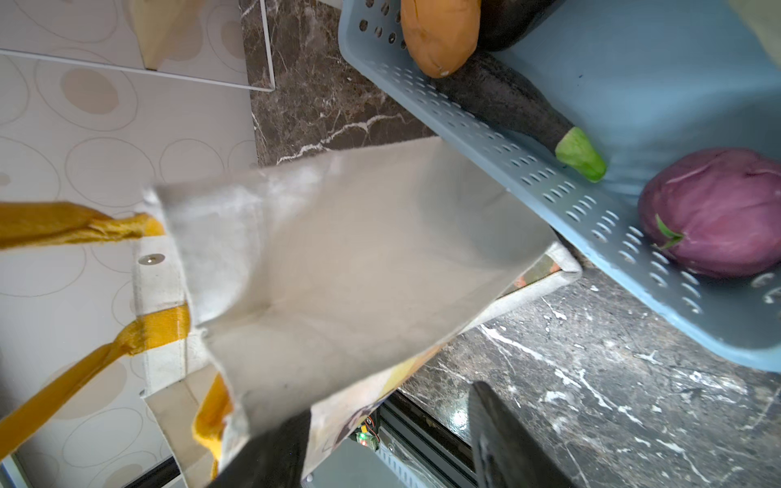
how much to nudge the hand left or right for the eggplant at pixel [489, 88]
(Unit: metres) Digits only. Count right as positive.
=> +0.074
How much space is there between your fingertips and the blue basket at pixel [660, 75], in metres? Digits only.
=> 0.221
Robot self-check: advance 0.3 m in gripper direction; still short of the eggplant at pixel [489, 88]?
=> No.
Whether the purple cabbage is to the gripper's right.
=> Yes.
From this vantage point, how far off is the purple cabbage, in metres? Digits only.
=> 0.122
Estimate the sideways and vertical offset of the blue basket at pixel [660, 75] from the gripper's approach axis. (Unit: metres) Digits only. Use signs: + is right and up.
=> (+0.159, +0.097)
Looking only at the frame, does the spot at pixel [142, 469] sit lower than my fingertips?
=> Yes.
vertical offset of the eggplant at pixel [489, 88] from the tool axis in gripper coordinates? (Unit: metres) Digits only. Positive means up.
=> +0.091
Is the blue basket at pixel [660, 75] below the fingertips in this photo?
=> No.
